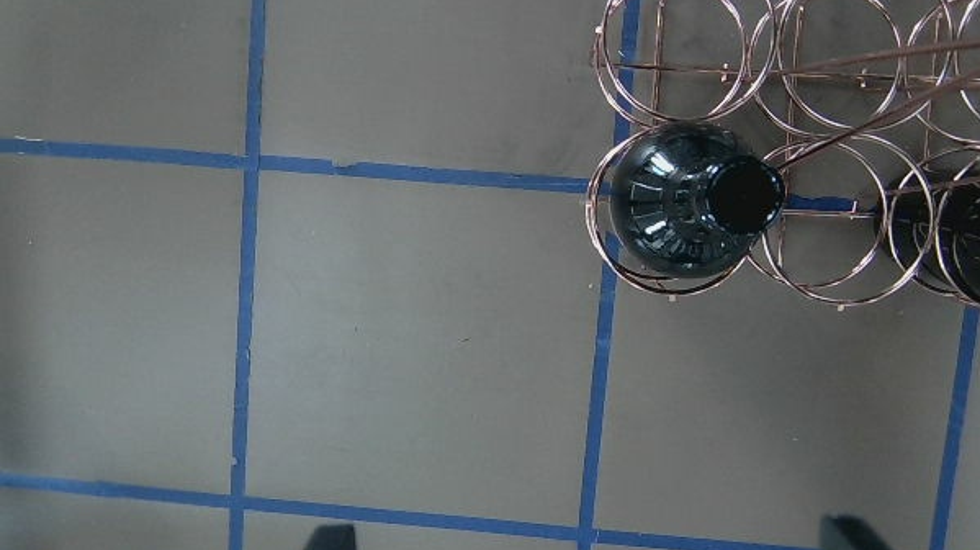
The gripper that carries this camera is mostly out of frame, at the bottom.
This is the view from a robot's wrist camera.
Question: If I want the fingers aimed exactly at the bottle @ column 692, row 195, how do I shift them without going forward?
[A] left: 0.044 m / up: 0.070 m [B] right: 0.044 m / down: 0.070 m [C] left: 0.044 m / down: 0.070 m [D] right: 0.044 m / up: 0.070 m
Answer: [D]

Question: Along the gripper's axis, how far is the bottle @ column 692, row 195 ahead of the jaws?
[A] 0.050 m [B] 0.035 m [C] 0.106 m [D] 0.073 m
Answer: [C]

